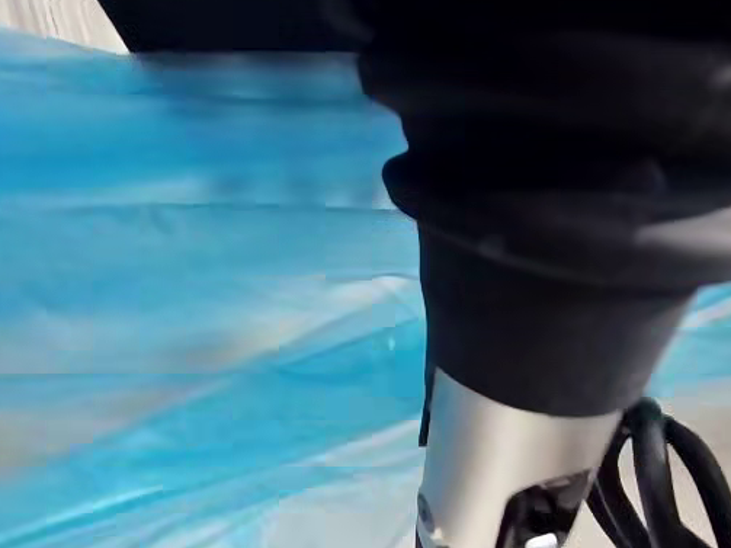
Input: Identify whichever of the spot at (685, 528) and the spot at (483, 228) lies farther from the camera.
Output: spot at (685, 528)
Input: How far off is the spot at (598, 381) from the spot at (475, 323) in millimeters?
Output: 21
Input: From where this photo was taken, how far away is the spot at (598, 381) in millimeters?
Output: 69
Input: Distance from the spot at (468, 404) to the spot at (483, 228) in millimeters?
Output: 35
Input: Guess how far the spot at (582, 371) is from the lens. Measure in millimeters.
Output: 68
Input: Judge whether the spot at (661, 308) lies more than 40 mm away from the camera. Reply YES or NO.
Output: YES
